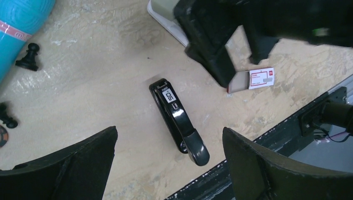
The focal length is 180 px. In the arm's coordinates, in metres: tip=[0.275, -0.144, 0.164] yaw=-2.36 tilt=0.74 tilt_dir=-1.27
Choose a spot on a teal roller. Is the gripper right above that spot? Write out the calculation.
Teal roller: pixel (21, 25)
Going straight down, the gripper lands at: (136, 98)
Gap right in the image ≈ -0.121 m
Gap up in the image ≈ 0.092 m
Image right, in the arm's axes = (cos(yaw), sin(yaw)) = (cos(-2.36), sin(-2.36)) = (-0.710, -0.704)
Image up, in the arm's axes = (-sin(yaw), cos(yaw)) = (0.704, -0.710)
Move = gap right · image right + gap up · image up = -0.121 · (-0.710, -0.704) + 0.092 · (0.704, -0.710) = (0.151, 0.020) m
New position = tip + move = (0.275, -0.144) + (0.151, 0.020) = (0.426, -0.124) m
Distance to move = √(0.151² + 0.020²) = 0.152 m
Lined up (within 0.02 m)? 0.152 ≥ 0.02, so no
